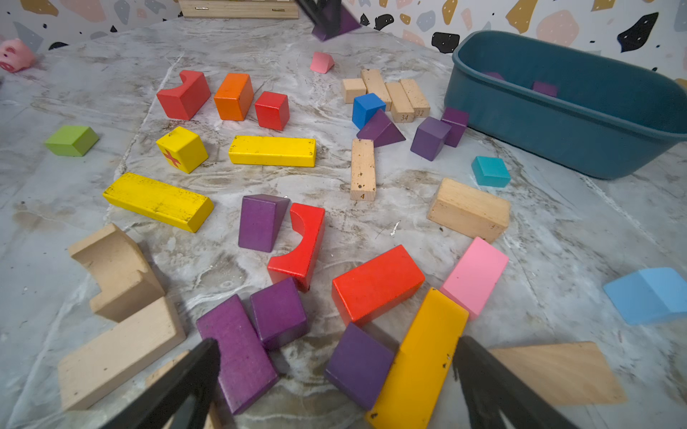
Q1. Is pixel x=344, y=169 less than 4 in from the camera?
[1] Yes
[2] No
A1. 2

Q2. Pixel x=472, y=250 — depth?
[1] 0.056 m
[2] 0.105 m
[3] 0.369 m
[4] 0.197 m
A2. 4

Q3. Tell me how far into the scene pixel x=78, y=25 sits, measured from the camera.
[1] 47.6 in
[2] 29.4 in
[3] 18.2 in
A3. 3

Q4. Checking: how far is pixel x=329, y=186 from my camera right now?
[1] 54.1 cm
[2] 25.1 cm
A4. 2

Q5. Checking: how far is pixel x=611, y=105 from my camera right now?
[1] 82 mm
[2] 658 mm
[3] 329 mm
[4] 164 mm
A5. 3

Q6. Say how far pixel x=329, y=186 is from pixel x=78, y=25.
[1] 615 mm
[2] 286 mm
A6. 1

